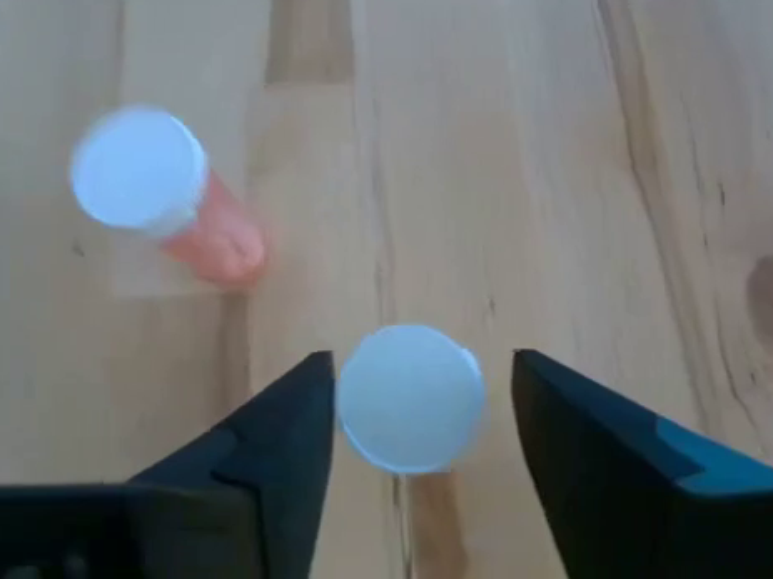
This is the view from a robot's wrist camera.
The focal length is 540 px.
Q1. Moving the bottle at pixel [149, 189] the greatest distance sideways to touch a side border, which border, left or right, would it touch?
A. left
B. right
A1. B. right

Q2. If the robot collected items in top-down order as shown in the photo, which of the bottle at pixel [149, 189] or the white cap at pixel [409, 384] would be collected later?
A. the white cap
B. the bottle
A2. A. the white cap

Q3. If this photo were printed and then turned round through a half circle, which side would the bottle at pixel [149, 189] be on, right or left?
A. right
B. left
A3. A. right

